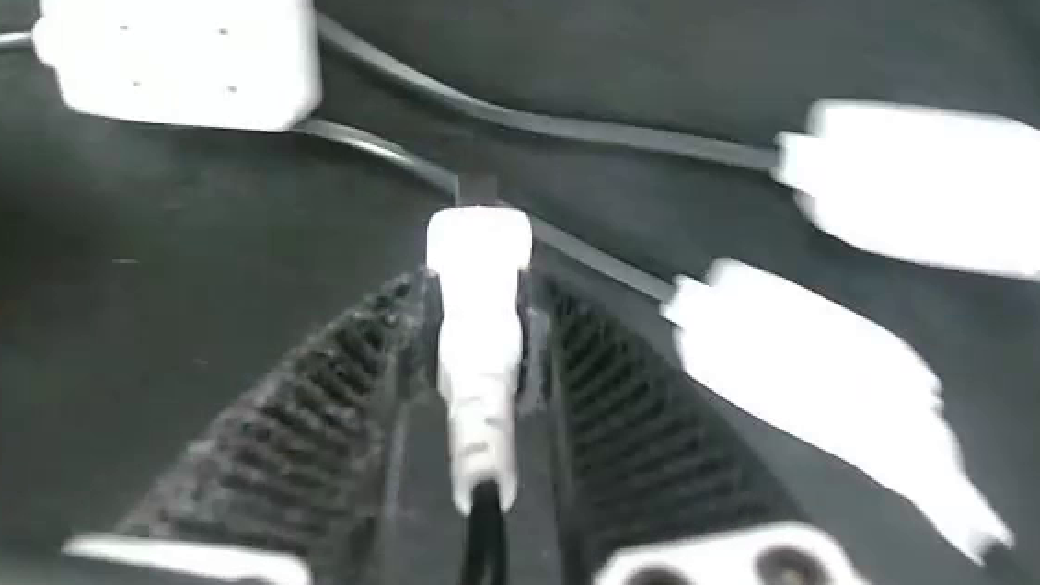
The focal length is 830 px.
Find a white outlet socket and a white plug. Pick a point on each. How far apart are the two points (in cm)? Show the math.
White outlet socket: pixel (179, 50), depth: about 17.6 cm
White plug: pixel (477, 262), depth: about 13.1 cm
Difference across the image: about 7.6 cm
Depth difference = 17.6 - 13.1 = 4.5 cm
Distance = sqrt(difference across the image^2 + depth difference^2) = sqrt(7.6^2 + 4.5^2) = 8.8 cm
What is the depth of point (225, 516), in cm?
8.2
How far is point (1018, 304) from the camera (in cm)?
20.7
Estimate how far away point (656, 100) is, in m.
0.193
